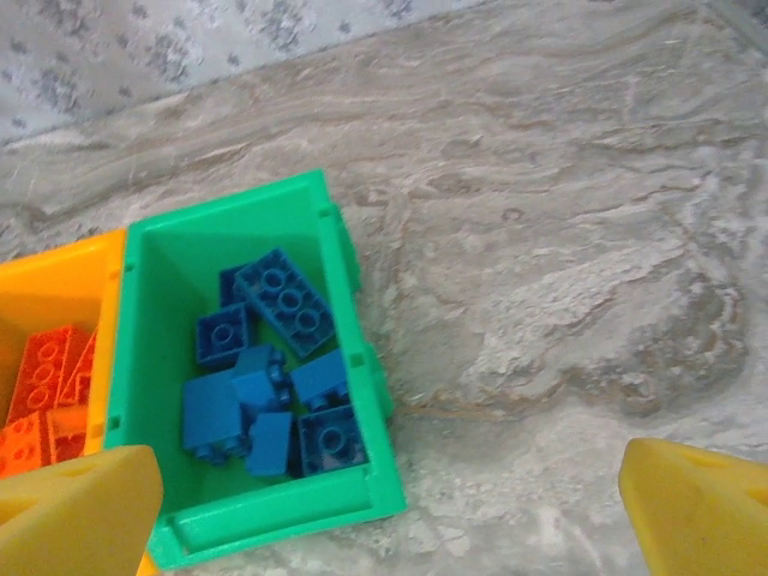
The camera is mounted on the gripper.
Along the direction of approach, how far does the yellow-orange bin near (66, 255) lie ahead of the tips? Measure in cm. Answer: About 18.6 cm.
Along the gripper's pointing direction, how far is the fingertip plane from the green bin near (204, 246)? Measure in cm. Answer: About 20.3 cm.
Is the green bin near (204, 246) to your left, gripper-wise? Reply YES or NO. Answer: YES.
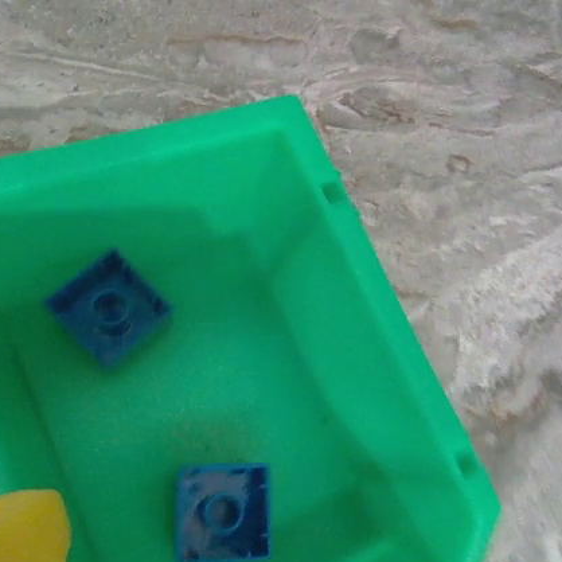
Along the direction of approach, how far does the green bin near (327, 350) lie ahead of the tips? Measure in cm. Answer: About 10.2 cm.
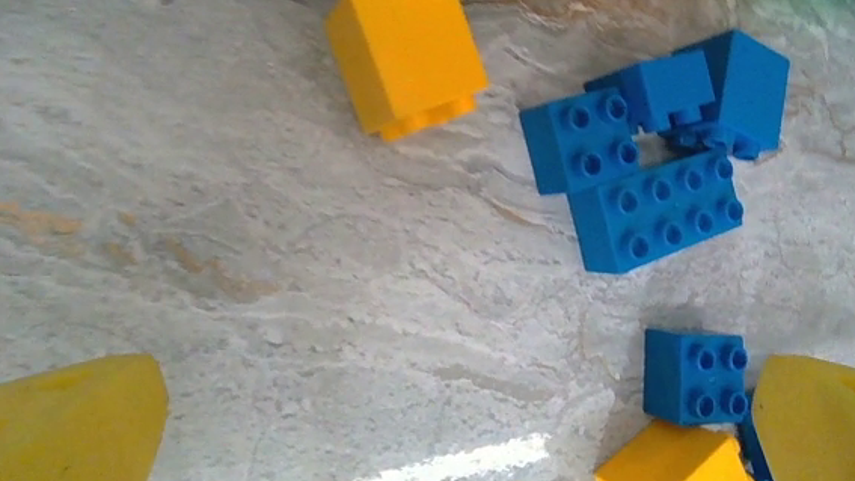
Along the direction of approach, how far does the blue lego near (695, 374) lie ahead of the tips? Measure in cm. Answer: About 9.1 cm.
